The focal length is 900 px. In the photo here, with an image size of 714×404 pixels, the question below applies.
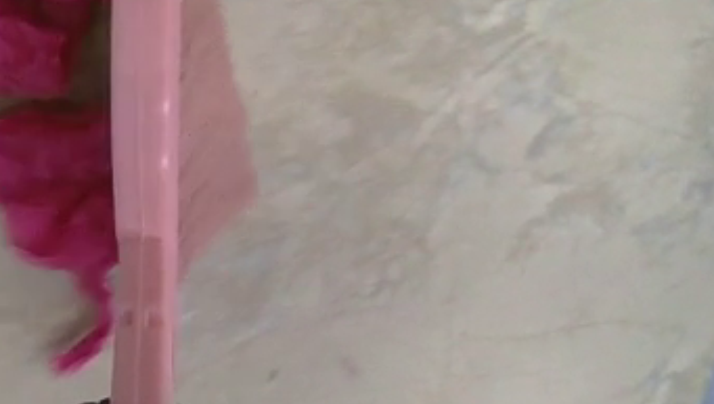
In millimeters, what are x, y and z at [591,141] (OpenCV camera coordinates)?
(90, -23, 383)

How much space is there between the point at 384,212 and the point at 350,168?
2.5cm

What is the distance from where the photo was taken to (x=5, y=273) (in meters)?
0.23

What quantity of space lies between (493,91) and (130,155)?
0.708 ft

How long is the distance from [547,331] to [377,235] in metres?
0.13

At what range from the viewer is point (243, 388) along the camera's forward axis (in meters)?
0.30

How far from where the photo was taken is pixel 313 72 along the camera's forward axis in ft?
0.91

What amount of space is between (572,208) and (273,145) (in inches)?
6.36

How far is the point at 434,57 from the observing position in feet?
1.01

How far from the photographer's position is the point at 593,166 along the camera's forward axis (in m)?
0.39

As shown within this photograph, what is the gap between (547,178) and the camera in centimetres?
37.3

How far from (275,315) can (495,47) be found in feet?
0.39

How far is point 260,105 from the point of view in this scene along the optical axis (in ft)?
0.88

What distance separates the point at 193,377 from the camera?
288mm

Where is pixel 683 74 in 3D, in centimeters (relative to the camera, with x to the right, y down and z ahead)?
(13.2, -5.1, 40.8)

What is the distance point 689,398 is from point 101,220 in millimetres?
412

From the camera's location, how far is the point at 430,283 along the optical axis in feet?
1.15

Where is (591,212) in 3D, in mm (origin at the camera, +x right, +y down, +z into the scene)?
(95, 5, 402)
